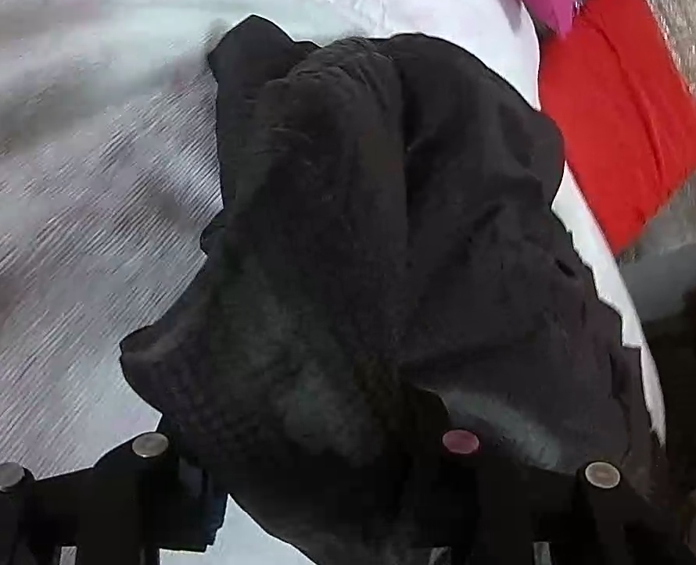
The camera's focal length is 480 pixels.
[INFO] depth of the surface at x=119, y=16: 18.8 cm
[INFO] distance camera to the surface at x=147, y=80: 19.5 cm
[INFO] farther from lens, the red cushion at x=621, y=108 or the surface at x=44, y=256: The red cushion at x=621, y=108
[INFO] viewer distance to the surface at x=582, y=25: 62.3 cm
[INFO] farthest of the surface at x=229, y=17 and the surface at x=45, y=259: The surface at x=229, y=17
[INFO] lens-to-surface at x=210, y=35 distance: 23.0 cm
